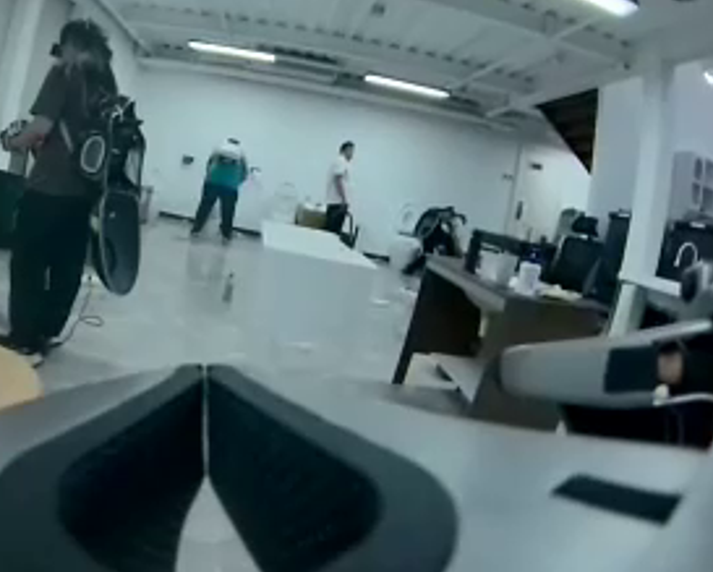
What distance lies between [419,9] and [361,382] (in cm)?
342.7

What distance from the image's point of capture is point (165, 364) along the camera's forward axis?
1.794m

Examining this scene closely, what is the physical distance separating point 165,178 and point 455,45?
3882 mm

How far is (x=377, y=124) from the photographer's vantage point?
4.781 metres

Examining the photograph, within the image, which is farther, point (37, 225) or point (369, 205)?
point (369, 205)

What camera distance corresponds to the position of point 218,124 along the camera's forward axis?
4304 millimetres

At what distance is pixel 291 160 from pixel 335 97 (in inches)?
38.20

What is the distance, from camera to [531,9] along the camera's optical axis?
309.3 centimetres

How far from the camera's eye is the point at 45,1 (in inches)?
88.59

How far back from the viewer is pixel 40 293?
1.299 meters

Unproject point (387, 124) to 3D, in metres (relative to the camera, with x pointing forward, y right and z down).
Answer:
(4.815, 0.472, -1.975)

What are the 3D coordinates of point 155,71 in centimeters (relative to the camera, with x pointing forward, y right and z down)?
(387.5, -234.9, -259.6)

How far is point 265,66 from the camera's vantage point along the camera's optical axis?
420.2 centimetres

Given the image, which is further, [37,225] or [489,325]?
[489,325]

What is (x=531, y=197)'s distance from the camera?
546.9 cm

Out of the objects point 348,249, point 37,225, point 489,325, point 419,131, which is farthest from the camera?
point 419,131

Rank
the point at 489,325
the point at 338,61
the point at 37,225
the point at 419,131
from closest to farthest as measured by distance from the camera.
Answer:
the point at 37,225 → the point at 489,325 → the point at 338,61 → the point at 419,131

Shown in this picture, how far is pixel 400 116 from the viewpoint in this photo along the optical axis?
483.7 cm

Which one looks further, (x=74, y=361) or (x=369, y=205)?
(x=369, y=205)

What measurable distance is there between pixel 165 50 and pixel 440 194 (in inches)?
157.24

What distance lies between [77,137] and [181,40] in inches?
144.95

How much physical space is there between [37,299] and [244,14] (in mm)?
4114

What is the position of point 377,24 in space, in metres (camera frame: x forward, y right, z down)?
(3.863, 0.408, -2.800)
